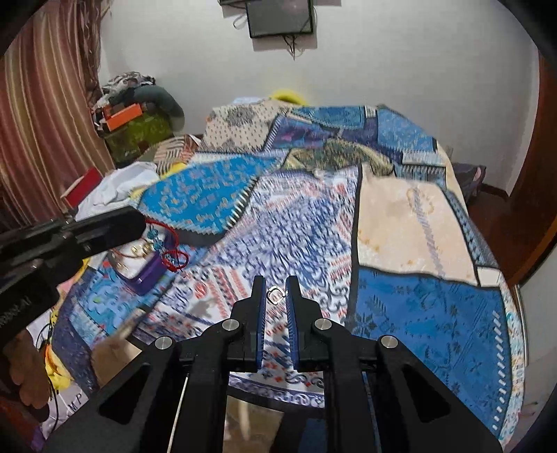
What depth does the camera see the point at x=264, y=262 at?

193 millimeters

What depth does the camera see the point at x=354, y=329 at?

144 millimeters

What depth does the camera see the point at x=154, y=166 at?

933 millimeters

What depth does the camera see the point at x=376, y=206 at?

254 millimeters

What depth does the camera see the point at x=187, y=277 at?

197 millimeters

